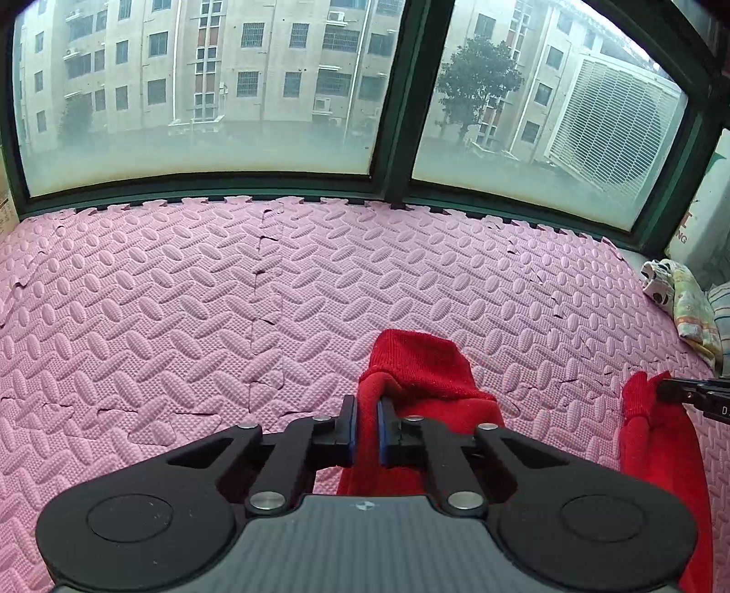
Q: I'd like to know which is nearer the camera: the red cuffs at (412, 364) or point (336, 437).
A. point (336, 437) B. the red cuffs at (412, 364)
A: A
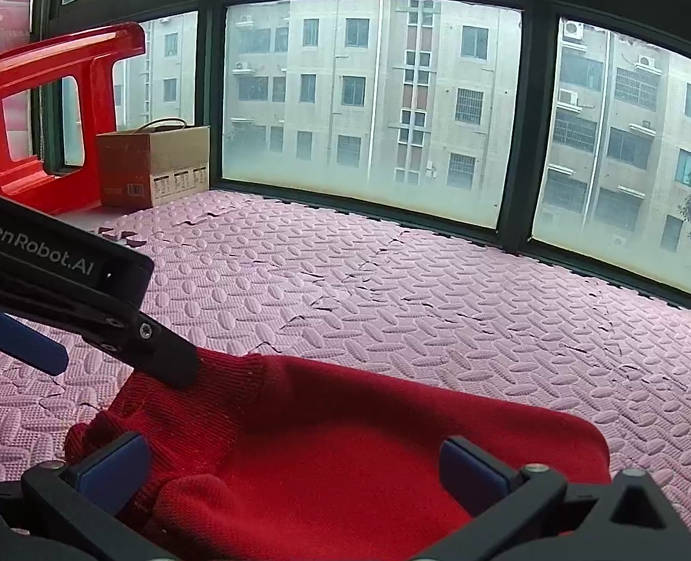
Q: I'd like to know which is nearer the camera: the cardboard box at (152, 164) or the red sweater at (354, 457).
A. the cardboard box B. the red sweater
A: B
